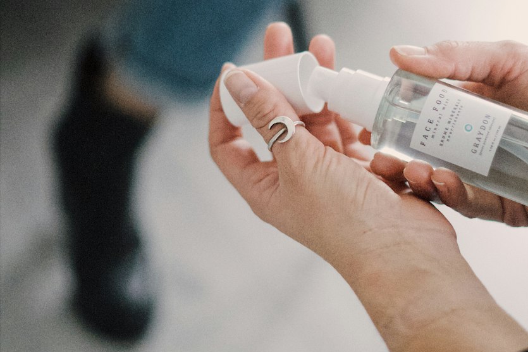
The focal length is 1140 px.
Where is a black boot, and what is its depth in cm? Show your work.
Position in the image: (102, 207)
Endpoints: (87, 45), (118, 340)
Size in the image = √((118 − 87)² + (340 − 45)²) = 297 px
True size ≈ 24.0 cm
Depth = focal length × true size ÷ size in the image = 1140 × 24.0 ÷ 297 = 92.1 cm
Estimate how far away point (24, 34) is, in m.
1.059
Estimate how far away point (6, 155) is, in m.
0.979
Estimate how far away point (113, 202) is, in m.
0.930
